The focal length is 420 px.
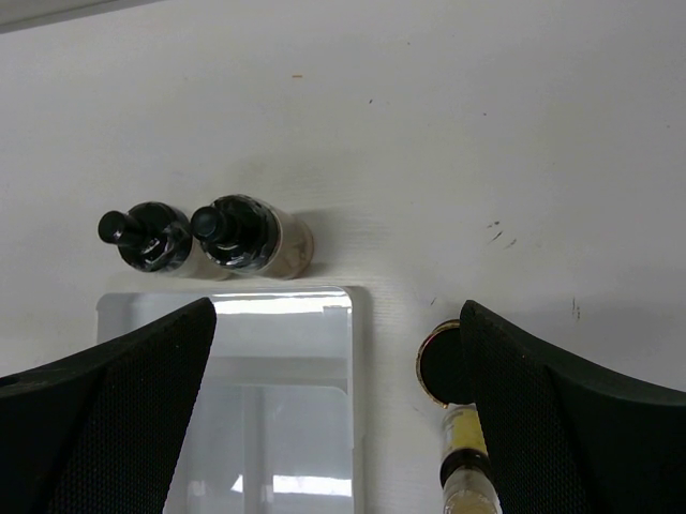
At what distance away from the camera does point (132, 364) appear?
94 mm

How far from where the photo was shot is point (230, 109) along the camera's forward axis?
455 millimetres

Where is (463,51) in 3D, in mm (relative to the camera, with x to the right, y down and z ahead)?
(106, -193, 399)

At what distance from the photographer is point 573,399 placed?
71 millimetres

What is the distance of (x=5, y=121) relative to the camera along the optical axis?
539mm

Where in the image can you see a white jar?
(461, 364)

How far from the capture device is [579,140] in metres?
0.364

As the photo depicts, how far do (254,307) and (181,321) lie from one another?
305mm

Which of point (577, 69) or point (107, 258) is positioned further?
point (107, 258)

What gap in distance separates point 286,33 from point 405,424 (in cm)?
41.4

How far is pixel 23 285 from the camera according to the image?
1.646 ft

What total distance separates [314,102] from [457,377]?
0.325m

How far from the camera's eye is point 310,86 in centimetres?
43.4

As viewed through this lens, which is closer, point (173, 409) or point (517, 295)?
point (173, 409)

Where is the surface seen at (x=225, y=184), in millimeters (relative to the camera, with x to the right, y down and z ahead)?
(-135, -74, 446)

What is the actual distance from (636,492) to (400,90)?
40.0 centimetres

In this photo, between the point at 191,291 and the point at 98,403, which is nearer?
the point at 98,403

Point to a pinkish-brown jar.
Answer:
(244, 238)

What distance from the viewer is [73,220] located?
1.617 feet
